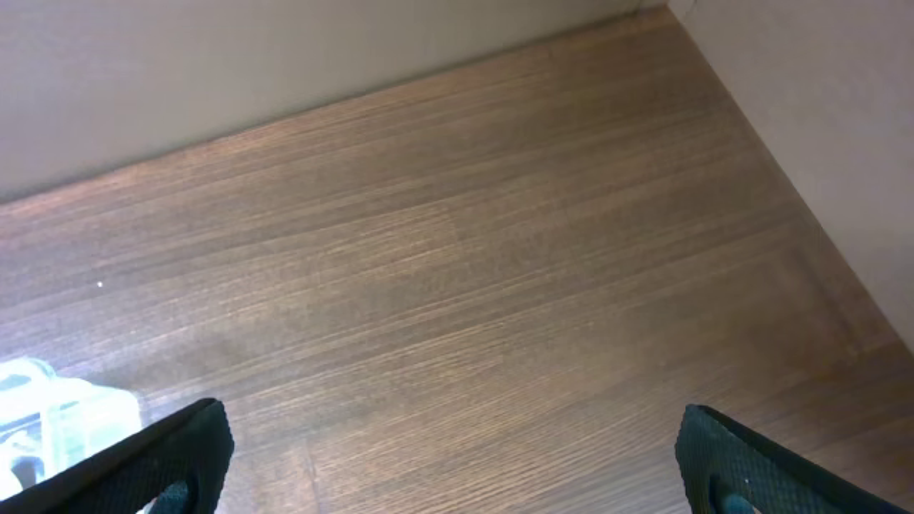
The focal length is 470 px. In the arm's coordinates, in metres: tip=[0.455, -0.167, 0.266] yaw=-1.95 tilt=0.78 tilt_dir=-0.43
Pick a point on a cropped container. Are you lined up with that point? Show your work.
Cropped container: at (59, 407)
Spot straight below the gripper: (434, 426)
Offset right in the image ≈ -0.286 m
Offset up in the image ≈ 0.010 m
Image right, in the arm's axes = (cos(yaw), sin(yaw)) = (cos(-1.95), sin(-1.95)) = (-0.370, -0.929)
Image up, in the arm's axes = (-sin(yaw), cos(yaw)) = (0.929, -0.370)
Move = offset right × image right + offset up × image up = -0.286 × (-0.370, -0.929) + 0.010 × (0.929, -0.370) = (0.115, 0.262) m
New position = tip + move = (0.455, -0.167) + (0.115, 0.262) = (0.570, 0.095) m
Length of the move = √(0.115² + 0.262²) = 0.286 m
Lined up (within 0.02 m)? 0.286 ≥ 0.02, so no
